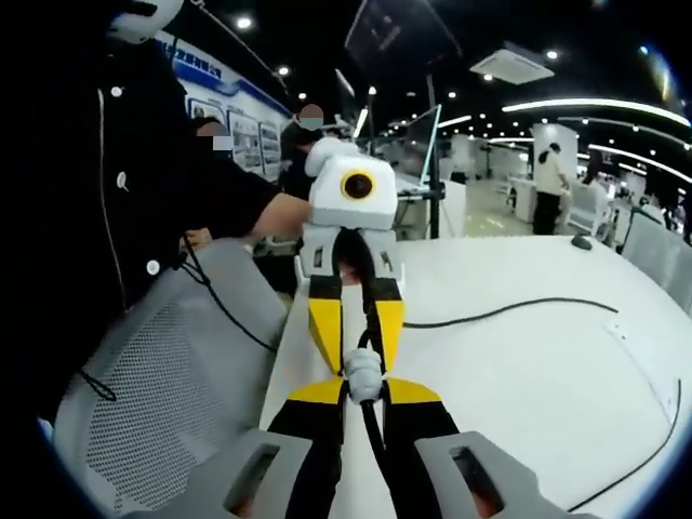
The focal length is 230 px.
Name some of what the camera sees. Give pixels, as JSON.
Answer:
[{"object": "white cable gland", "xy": [364, 373]}]

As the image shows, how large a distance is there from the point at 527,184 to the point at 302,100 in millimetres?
4424

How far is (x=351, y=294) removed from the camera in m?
0.42

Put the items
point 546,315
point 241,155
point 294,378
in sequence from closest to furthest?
1. point 294,378
2. point 546,315
3. point 241,155

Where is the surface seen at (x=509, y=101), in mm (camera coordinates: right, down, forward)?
(3267, -3537, 2993)

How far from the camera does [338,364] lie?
0.442ft

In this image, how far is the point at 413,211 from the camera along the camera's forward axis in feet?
7.92

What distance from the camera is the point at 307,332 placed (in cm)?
32.9

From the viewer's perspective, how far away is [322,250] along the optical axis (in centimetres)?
19.4

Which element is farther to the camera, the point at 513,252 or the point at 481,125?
the point at 481,125

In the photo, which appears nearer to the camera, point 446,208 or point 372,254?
point 372,254

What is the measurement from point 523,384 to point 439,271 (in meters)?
0.30

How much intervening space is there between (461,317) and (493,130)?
238.67 inches

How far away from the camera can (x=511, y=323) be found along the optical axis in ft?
0.96

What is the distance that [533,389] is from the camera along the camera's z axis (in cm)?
18.3

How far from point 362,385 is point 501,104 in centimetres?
573.7

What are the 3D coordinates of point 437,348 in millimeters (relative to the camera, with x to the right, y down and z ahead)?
(109, 106, 277)

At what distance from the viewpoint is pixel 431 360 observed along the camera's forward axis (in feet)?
0.86
